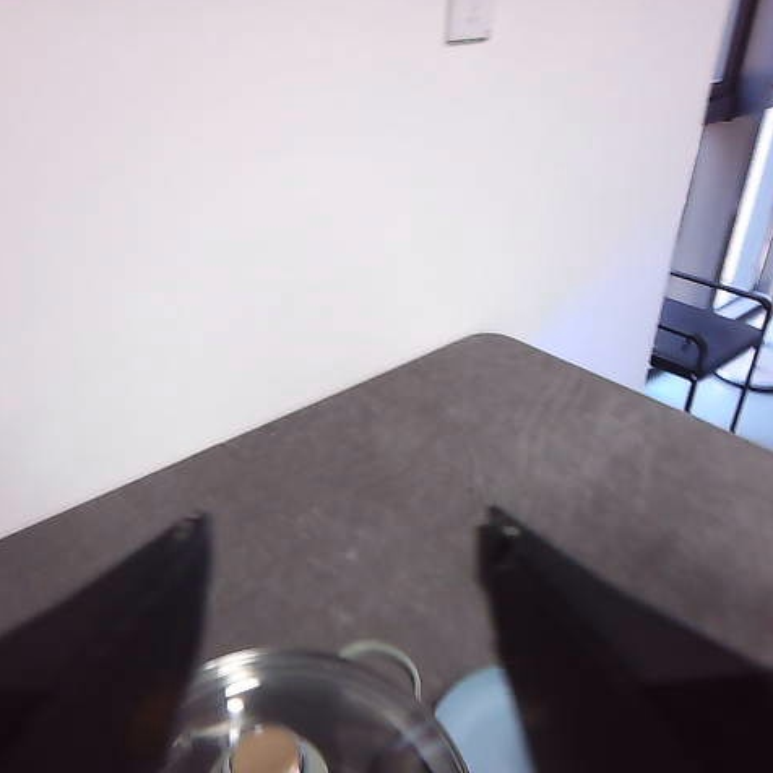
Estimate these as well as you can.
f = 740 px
How much farther forward along the approach axis is the lid at (262, 712) than the fingertips? In cm, please. Round it. Answer in JSON.
=> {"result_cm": 28}
Where is the lid at (262, 712) left-right relative to the gripper fingers, and how far? In cm, please. Round it. Answer in JSON. Use signs: + is right.
=> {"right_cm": -6}
